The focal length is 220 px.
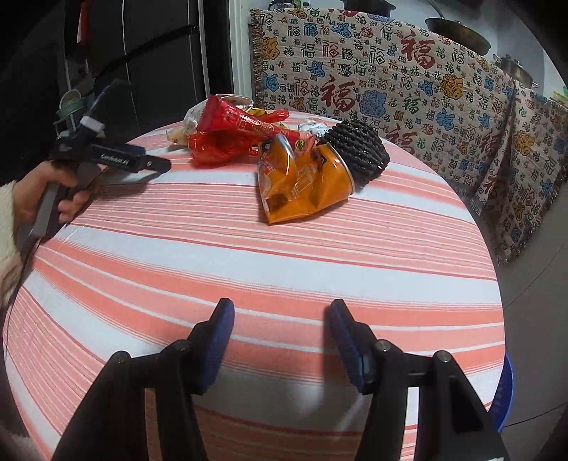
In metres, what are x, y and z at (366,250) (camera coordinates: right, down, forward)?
(0.065, 0.005, 0.155)

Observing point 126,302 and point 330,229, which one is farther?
point 330,229

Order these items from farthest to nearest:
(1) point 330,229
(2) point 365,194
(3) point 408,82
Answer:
(3) point 408,82 → (2) point 365,194 → (1) point 330,229

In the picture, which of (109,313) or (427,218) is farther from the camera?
(427,218)

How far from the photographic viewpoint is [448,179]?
62.5 cm

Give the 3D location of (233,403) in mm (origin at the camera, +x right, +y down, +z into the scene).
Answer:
(-23, 80, 87)

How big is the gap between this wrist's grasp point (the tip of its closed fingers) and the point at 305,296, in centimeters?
1.6

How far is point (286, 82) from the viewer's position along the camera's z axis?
1.921 ft

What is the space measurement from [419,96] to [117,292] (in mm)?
830

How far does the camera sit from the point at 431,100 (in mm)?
454

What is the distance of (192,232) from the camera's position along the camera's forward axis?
0.167 m

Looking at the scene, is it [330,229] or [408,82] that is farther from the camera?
[408,82]

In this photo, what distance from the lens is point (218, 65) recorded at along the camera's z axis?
1.736 feet

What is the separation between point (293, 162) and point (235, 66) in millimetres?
667

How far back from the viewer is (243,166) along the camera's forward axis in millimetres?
241

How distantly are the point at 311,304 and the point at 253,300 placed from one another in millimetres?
35

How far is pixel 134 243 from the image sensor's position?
159 mm

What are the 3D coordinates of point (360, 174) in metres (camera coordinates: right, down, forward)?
(0.077, -0.067, 0.192)

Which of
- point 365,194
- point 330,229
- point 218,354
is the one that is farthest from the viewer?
point 365,194

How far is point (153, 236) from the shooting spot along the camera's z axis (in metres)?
0.165

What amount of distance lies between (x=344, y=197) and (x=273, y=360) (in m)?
0.137

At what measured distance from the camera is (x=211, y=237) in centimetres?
16.4

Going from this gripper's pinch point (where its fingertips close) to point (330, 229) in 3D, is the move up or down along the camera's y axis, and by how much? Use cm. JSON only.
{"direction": "up", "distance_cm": 4.9}

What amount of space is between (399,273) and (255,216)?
12.3 centimetres

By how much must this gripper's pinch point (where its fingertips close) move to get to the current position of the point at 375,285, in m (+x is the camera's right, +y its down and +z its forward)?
(0.063, -0.009, 0.005)

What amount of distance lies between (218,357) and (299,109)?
775mm

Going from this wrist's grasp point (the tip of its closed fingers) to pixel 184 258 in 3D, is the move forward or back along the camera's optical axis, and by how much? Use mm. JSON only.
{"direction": "forward", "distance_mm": 20}
